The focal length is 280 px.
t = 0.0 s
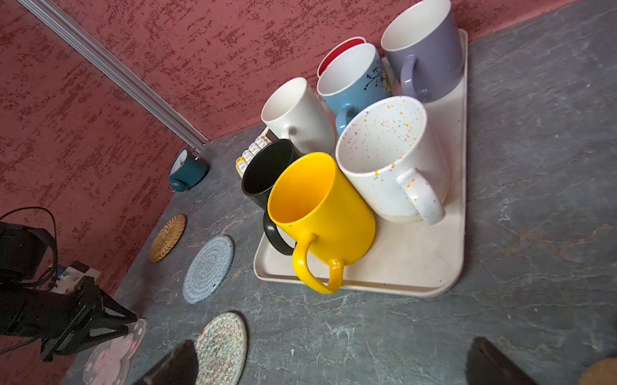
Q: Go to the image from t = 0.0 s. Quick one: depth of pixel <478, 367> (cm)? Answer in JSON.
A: {"value_cm": 8.3}
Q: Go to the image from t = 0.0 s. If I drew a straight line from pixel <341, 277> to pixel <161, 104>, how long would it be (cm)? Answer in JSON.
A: {"value_cm": 74.2}
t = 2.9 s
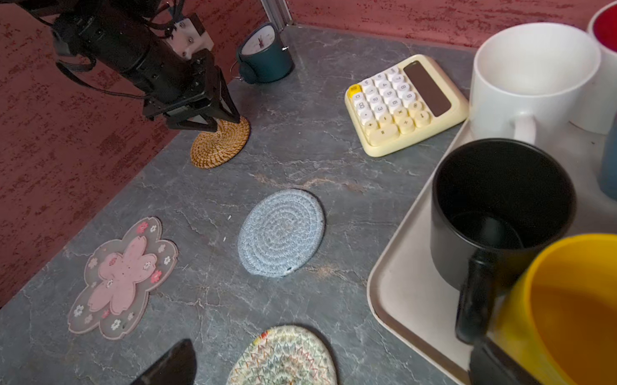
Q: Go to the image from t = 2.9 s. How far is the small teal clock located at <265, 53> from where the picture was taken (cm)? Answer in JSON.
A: {"value_cm": 46.9}
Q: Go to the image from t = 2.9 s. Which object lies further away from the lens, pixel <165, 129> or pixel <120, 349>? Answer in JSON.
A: {"value": "pixel <165, 129>"}
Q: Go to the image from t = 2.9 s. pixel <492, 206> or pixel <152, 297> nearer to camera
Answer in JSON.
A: {"value": "pixel <492, 206>"}
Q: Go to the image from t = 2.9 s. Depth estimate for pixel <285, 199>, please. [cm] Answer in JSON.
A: {"value_cm": 35.5}
